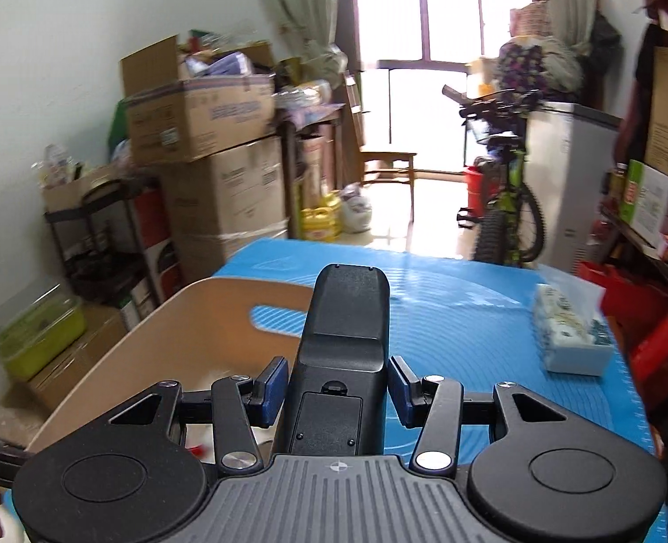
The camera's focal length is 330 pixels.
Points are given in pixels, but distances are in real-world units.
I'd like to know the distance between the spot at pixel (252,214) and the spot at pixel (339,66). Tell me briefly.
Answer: About 113.0 cm, straight-line.
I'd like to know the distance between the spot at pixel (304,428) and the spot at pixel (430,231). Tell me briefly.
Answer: About 195.3 cm, straight-line.
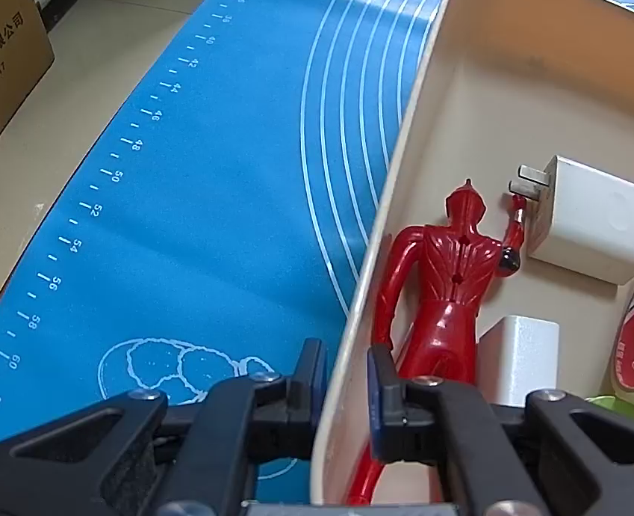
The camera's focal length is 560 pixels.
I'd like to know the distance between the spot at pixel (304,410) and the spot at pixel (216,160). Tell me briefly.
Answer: About 18.8 cm, straight-line.
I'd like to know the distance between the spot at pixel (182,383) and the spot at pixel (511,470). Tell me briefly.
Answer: About 17.2 cm, straight-line.
